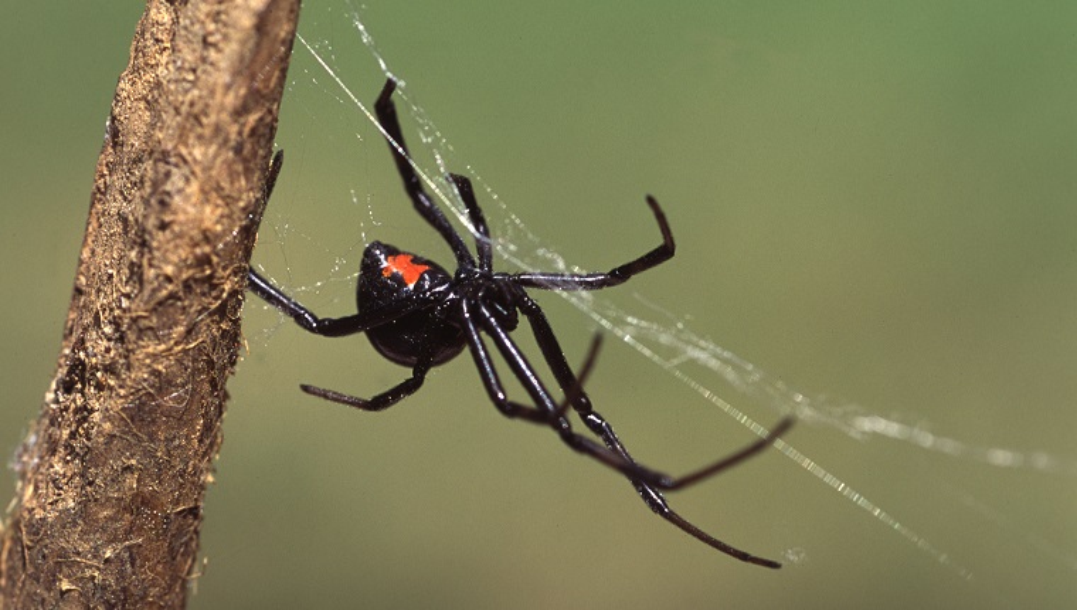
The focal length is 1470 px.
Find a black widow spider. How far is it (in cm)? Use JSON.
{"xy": [475, 309], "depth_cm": 8.5}
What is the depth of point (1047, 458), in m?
0.115
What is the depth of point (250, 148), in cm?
6.6
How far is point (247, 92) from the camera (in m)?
0.065
